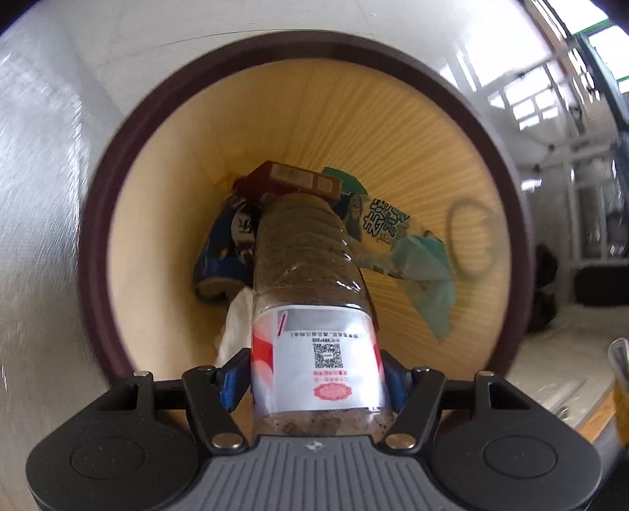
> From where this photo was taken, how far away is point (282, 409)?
96 millimetres
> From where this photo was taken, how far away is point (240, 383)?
111 millimetres
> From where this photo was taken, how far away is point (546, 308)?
716 millimetres
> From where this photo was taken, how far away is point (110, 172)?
95 millimetres
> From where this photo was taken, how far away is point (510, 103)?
788 millimetres
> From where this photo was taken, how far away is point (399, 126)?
170 millimetres
